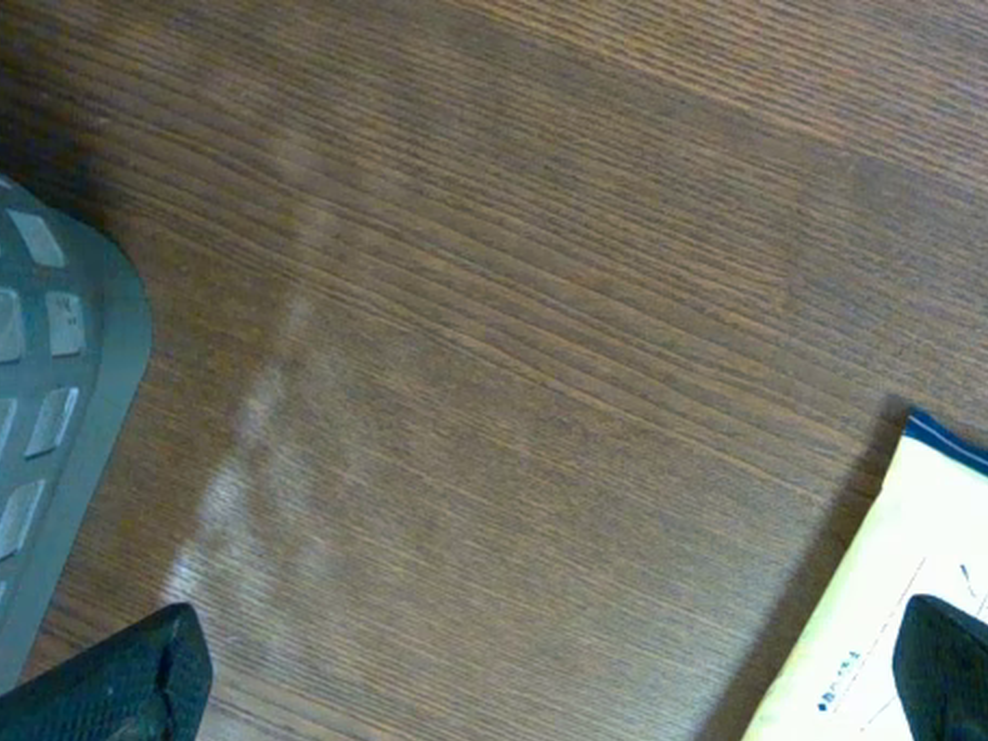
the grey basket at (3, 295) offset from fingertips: 0.139 metres left, then 0.017 metres up, then 0.097 metres forward.
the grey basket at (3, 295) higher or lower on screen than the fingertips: Higher.
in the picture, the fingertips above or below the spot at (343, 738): Above.
